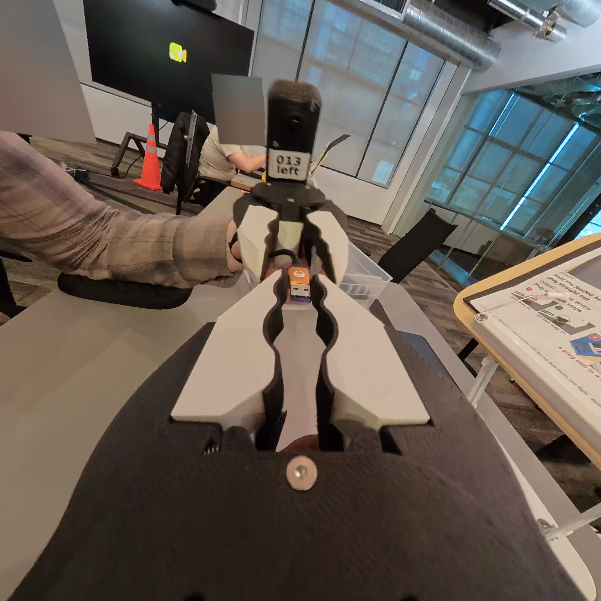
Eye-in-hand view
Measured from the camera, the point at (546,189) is 498.2 centimetres away.
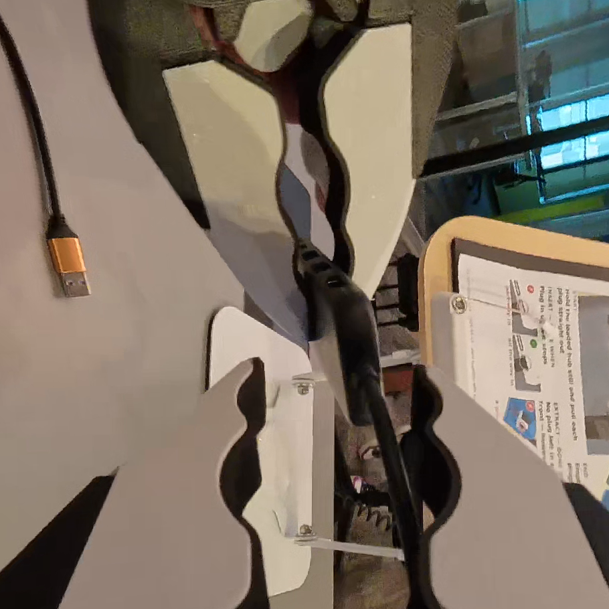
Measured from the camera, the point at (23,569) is 7.2 centimetres away.
